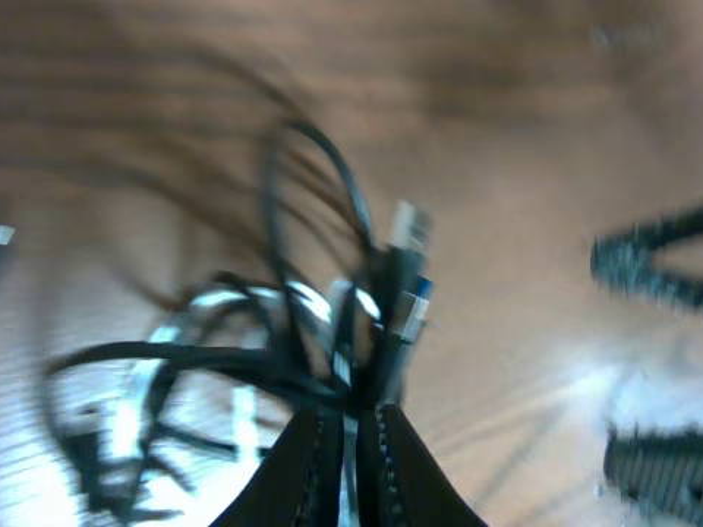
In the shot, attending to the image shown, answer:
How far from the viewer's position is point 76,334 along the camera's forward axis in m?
0.17

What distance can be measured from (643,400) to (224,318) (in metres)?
0.32

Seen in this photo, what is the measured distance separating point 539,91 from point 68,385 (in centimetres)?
27.5

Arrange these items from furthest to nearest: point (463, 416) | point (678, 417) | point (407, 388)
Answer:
point (678, 417) > point (463, 416) > point (407, 388)

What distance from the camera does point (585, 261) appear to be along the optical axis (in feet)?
1.00

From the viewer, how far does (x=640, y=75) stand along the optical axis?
1.060ft

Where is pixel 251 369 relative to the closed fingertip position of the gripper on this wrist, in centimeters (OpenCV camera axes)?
(-4.0, 1.0, 10.2)

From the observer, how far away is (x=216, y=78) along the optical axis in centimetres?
18.5

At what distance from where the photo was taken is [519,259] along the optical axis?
276mm

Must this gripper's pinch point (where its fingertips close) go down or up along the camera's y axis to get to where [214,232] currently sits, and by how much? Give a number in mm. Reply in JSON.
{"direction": "up", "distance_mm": 46}

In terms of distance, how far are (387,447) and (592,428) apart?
0.31m

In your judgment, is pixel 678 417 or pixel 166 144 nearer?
pixel 166 144

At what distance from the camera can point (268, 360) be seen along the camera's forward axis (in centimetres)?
20.0

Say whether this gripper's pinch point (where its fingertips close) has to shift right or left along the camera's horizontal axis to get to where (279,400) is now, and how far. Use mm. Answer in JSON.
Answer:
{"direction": "left", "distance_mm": 30}

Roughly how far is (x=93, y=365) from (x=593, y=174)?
0.30m

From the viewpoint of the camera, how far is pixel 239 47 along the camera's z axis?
0.19 m

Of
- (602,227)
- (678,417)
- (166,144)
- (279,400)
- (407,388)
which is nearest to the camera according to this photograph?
(166,144)

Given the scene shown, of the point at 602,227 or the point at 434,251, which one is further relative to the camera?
the point at 602,227

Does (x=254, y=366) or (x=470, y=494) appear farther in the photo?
(x=470, y=494)

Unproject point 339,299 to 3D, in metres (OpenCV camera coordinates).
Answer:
(-0.006, 0.016, 0.215)

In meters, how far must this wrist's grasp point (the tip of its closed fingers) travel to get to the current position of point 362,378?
0.13

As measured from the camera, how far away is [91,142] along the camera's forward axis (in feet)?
0.54

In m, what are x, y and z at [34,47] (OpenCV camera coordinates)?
(-0.105, -0.071, 0.155)

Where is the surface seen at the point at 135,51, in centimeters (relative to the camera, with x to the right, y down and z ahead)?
(-7.8, -7.6, 17.0)

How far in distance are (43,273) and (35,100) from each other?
0.06m

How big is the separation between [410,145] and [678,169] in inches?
9.86

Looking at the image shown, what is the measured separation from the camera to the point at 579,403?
0.31 metres
